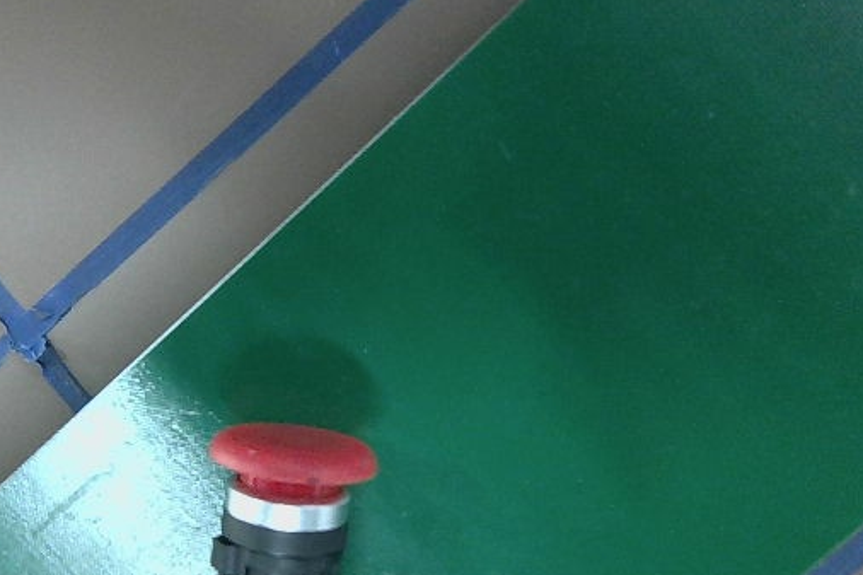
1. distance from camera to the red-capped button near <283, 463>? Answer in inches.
around 7.2 in
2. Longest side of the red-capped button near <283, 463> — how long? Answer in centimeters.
around 3.8 cm
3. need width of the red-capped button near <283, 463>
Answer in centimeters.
around 1.9 cm
